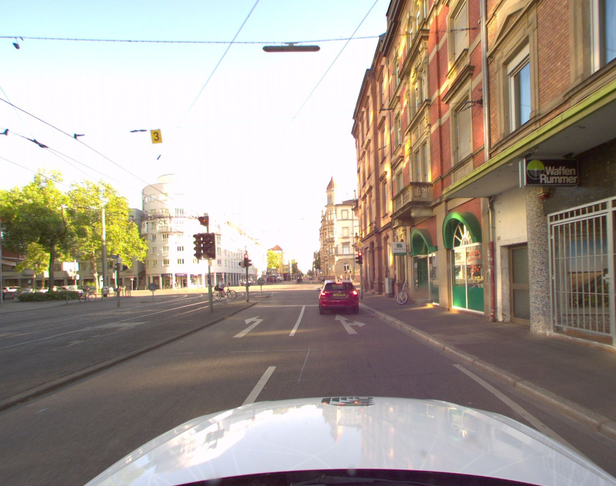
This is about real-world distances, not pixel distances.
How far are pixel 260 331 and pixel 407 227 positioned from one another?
1055cm

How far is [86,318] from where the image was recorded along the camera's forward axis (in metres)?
14.1

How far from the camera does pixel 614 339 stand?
4998mm

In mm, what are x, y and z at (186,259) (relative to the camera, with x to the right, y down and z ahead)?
(-26157, 3808, 73169)

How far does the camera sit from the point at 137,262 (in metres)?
80.3

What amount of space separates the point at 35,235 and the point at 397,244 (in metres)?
31.8

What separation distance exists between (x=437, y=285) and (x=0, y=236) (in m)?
38.8

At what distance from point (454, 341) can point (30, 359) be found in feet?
27.4

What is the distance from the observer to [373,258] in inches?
1024

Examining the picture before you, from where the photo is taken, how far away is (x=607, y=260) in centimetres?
596

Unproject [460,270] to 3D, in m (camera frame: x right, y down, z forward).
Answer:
(5.93, 1.06, 11.58)

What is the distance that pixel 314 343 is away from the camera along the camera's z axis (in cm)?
717

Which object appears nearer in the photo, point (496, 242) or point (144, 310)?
point (496, 242)

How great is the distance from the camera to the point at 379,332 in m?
8.47

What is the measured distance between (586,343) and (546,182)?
3138mm

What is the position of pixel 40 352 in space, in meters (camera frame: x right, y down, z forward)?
(-5.45, 2.27, 7.00)

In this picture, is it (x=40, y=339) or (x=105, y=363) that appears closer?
(x=105, y=363)

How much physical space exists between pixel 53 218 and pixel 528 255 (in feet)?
125

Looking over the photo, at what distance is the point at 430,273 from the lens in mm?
14980

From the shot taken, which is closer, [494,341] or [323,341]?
[494,341]

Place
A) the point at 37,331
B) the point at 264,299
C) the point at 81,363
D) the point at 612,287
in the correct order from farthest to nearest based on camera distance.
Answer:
the point at 264,299 → the point at 37,331 → the point at 81,363 → the point at 612,287

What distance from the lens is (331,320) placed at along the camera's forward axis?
36.9 ft

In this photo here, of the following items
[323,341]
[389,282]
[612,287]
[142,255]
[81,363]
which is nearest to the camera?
[612,287]
